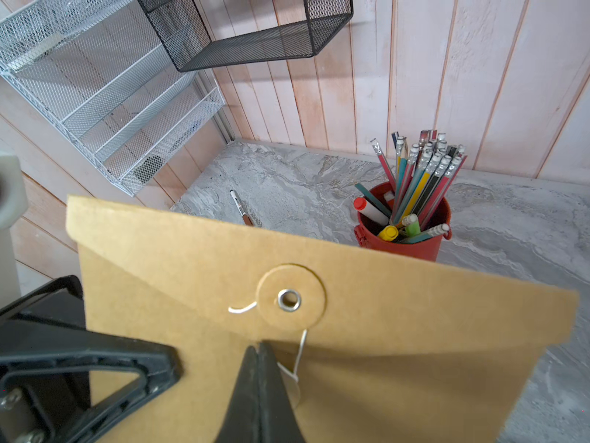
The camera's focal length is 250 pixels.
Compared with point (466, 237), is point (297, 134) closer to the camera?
no
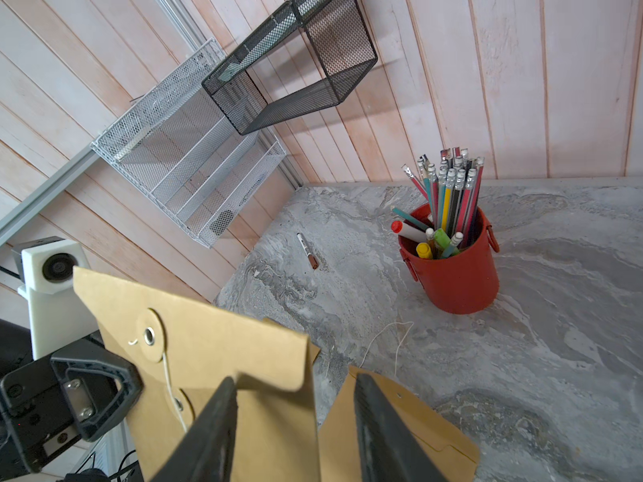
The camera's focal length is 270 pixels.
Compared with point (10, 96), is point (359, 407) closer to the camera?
yes
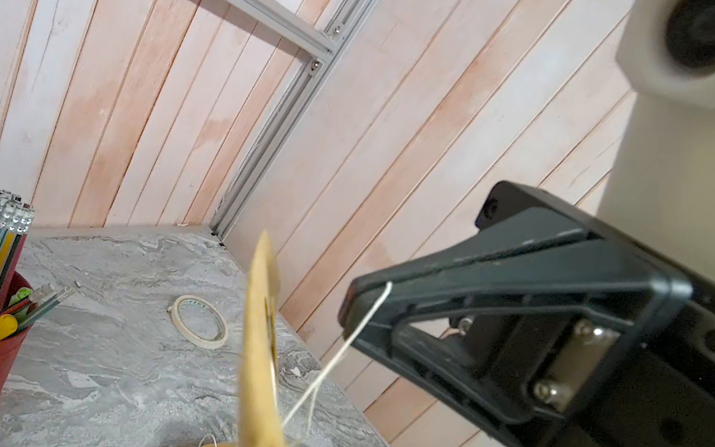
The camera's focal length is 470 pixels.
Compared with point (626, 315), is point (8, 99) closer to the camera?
no
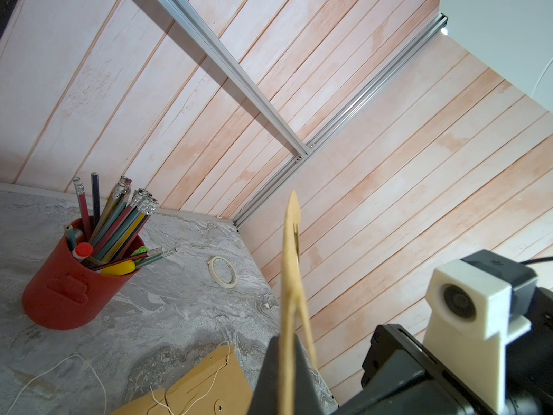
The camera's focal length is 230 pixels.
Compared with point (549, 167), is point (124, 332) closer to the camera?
yes
